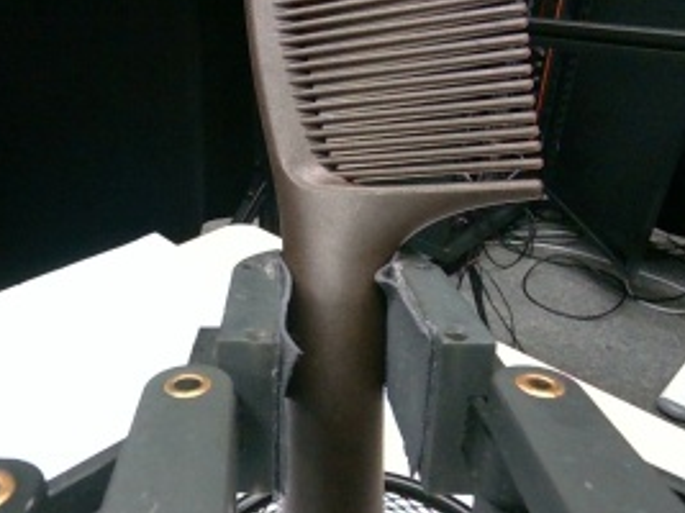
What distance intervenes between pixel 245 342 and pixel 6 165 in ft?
2.52

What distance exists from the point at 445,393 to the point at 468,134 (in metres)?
0.05

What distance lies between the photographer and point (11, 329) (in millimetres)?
353

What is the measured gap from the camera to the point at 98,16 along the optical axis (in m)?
0.74

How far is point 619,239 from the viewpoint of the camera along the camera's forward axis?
62.33 inches

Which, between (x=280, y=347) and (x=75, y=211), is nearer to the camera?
(x=280, y=347)

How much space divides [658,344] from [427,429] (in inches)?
61.97

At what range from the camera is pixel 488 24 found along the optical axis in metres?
0.10

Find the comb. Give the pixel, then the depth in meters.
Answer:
(347,255), 0.096 meters

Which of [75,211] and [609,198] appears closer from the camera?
[75,211]

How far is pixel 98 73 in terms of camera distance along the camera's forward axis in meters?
0.77

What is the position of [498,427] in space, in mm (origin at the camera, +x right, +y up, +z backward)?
(19, -21, -69)

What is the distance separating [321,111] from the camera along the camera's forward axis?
101mm

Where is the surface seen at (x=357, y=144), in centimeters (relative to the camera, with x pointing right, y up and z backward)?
(0.2, 2.0, -9.9)

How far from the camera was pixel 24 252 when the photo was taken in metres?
0.75

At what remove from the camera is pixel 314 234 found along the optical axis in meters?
0.10

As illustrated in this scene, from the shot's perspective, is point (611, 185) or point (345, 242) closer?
point (345, 242)

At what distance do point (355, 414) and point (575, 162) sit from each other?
1.81 metres
